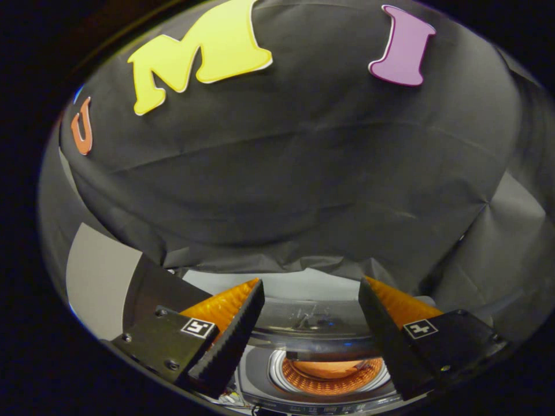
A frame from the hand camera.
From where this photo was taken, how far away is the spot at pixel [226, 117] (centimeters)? 33.7 centimeters
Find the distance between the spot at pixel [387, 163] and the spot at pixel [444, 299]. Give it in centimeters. 58.3 centimeters
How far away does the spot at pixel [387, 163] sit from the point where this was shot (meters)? 0.404 meters
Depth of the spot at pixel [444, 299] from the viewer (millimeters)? 361 millimeters
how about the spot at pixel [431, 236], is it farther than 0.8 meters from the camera no
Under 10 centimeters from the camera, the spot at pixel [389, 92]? no
